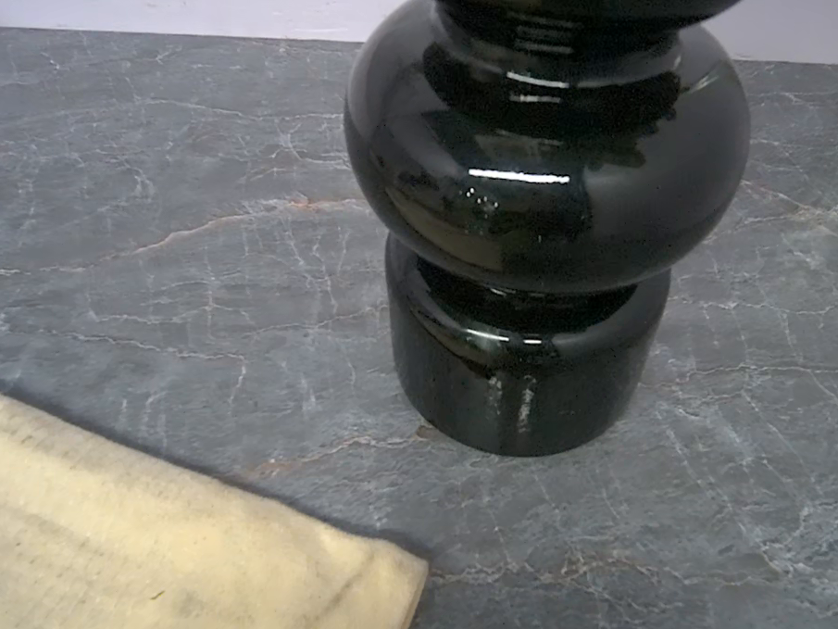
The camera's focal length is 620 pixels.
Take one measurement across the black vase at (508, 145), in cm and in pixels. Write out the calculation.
True span: about 9.6 cm
Edge pixels: (346, 141), (748, 153)
Span in the image = sqrt((748 - 346)^2 + (153 - 141)^2) = 402 px
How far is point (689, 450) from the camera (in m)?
0.208
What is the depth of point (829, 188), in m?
0.304
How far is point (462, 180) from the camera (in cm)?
13.8
